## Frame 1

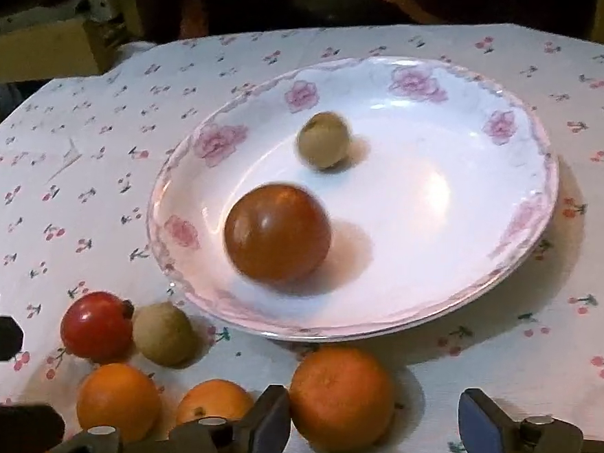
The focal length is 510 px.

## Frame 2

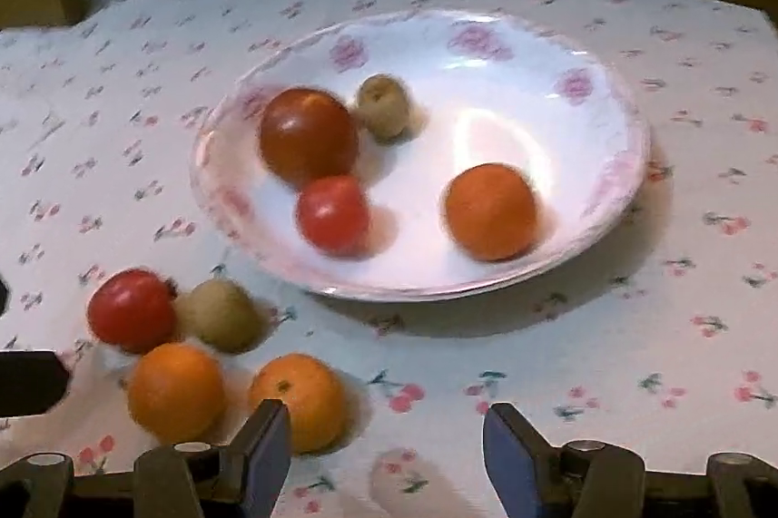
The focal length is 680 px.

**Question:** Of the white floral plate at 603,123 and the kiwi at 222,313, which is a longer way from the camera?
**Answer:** the white floral plate

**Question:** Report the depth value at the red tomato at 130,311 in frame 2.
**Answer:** approximately 23.0 centimetres

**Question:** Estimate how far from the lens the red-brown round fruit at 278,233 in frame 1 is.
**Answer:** approximately 19.2 centimetres

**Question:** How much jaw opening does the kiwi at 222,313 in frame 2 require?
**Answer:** approximately 2.4 centimetres

